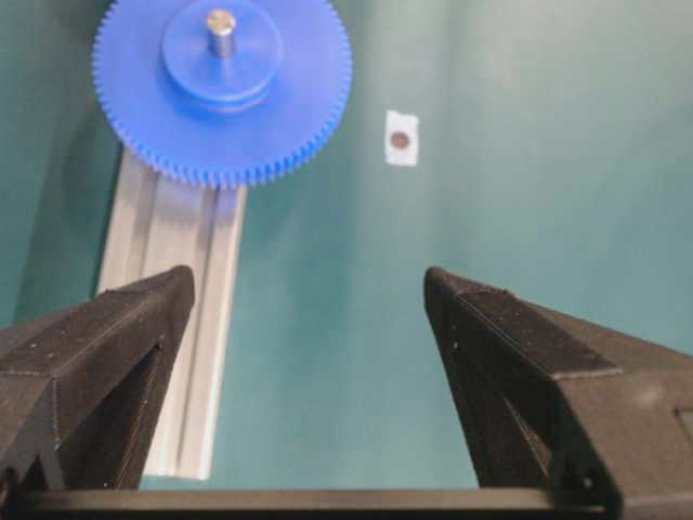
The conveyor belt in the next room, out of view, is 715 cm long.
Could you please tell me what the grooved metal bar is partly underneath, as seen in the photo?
The metal bar is partly under the blue gear.

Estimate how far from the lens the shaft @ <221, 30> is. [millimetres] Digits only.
304

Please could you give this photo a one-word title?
Gear

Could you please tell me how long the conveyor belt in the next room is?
The conveyor belt in the next room is 715 cm long.

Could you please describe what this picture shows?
A gripper's two dark jaws reach over a green surface holding a blue toothed gear with a metal pin, a grooved metal bar and a small white piece with a dark round spot.

